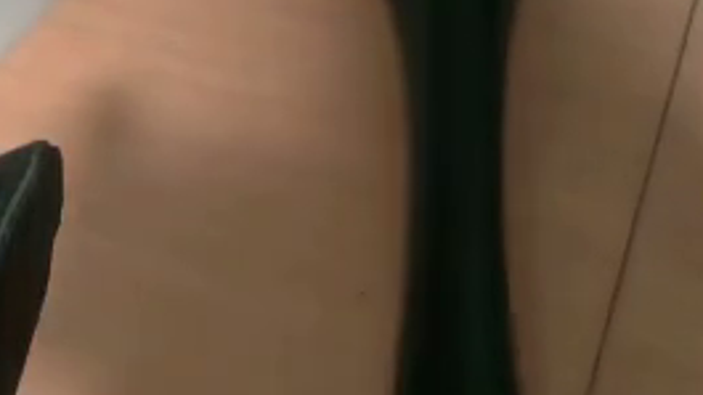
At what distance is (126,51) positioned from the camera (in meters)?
0.158

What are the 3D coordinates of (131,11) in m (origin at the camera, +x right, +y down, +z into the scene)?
(-0.041, -0.035, 0.161)

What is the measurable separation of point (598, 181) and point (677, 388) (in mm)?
38

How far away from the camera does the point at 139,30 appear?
0.160 meters

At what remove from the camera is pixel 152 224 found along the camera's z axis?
0.480 feet

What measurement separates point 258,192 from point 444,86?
0.037 m

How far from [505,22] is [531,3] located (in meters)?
0.014

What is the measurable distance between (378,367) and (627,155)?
6.0cm

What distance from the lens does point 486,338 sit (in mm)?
140

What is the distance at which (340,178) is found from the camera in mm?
151

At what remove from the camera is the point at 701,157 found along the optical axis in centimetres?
15.9

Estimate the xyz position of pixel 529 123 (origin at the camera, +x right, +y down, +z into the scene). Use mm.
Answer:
(32, -13, 158)

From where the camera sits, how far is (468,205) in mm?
146

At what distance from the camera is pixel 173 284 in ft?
0.469

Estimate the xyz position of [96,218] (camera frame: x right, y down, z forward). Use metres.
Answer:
(-0.043, 0.004, 0.146)

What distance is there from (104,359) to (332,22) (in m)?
0.073

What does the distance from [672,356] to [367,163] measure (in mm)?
61

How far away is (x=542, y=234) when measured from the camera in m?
0.151
